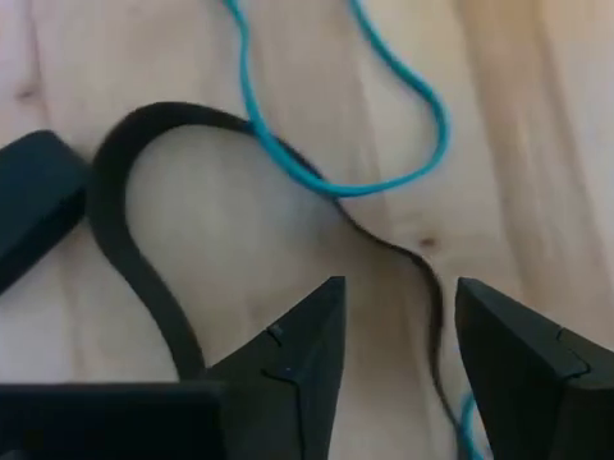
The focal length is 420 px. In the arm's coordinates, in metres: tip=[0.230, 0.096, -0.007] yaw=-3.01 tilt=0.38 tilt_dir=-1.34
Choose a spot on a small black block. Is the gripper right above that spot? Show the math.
Small black block: at (7, 217)
Where the gripper would land: (408, 294)
Offset right in the image ≈ -0.098 m
Offset up in the image ≈ 0.021 m
Image right, in the arm's axes = (cos(yaw), sin(yaw)) = (cos(-3.01), sin(-3.01)) = (-0.991, -0.131)
Image up, in the arm's axes = (-sin(yaw), cos(yaw)) = (0.131, -0.991)
Move = offset right * image right + offset up * image up = -0.098 * (-0.991, -0.131) + 0.021 * (0.131, -0.991) = (0.100, -0.008) m
New position = tip + move = (0.230, 0.096) + (0.100, -0.008) = (0.330, 0.088) m
Distance to move = sqrt(0.100^2 + (-0.008)^2) = 0.100 m
Lined up (within 0.02 m)? 0.100 >= 0.02, so no
